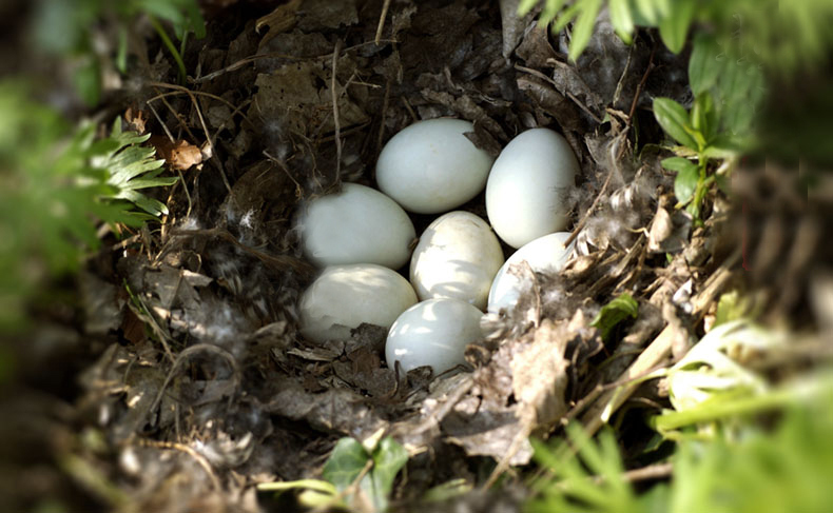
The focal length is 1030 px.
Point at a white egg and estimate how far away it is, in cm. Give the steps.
Position in the image: (530, 186)
Edge pixels: (509, 244), (550, 130)
Size in pixels = √((550 − 509)² + (244 − 130)²) = 121 px
Physical size ≈ 5.9 cm
Distance = focal length × physical size / size in pixels = 1030 × 5.9 / 121 = 50.2 cm
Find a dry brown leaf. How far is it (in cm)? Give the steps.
Position in the image: (177, 153)
Edge pixels: (148, 141), (201, 162)
Size in pixels = √((201 − 148)² + (162 − 141)²) = 57 px
Physical size ≈ 2.8 cm
Distance = focal length × physical size / size in pixels = 1030 × 2.8 / 57 = 50.6 cm
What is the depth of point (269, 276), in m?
0.507
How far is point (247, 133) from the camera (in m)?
0.525
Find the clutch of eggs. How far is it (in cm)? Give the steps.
Position in the image: (443, 247)
Edge pixels: (302, 329), (569, 150)
Size in pixels = √((569 − 302)² + (329 − 150)²) = 321 px
Physical size ≈ 15.8 cm
Distance = focal length × physical size / size in pixels = 1030 × 15.8 / 321 = 50.7 cm
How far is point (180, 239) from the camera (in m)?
0.472
